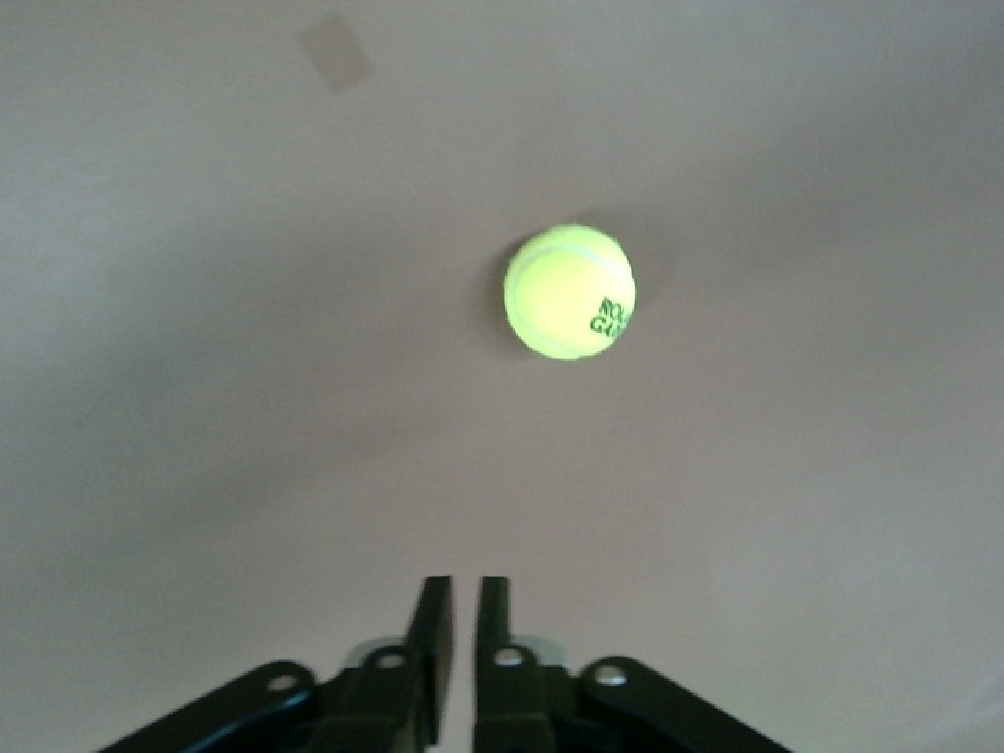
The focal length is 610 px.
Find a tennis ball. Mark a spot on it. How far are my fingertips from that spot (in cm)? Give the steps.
Where the fingertips would meet: at (468, 613), depth ≈ 16.4 cm
Tennis ball: at (570, 283), depth ≈ 30.0 cm
Ahead = object depth - fingertip depth = 30.0 - 16.4 = 13.6 cm
Right of the fingertips ≈ 4.2 cm
Down from the fingertips ≈ -11.2 cm
Total distance = sqrt(ahead^2 + right^2 + down^2) = sqrt(13.6^2 + 4.2^2 + (-11.2)^2) = 18.1 cm
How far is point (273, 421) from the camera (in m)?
0.35
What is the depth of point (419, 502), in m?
0.39
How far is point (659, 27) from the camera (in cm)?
29.0
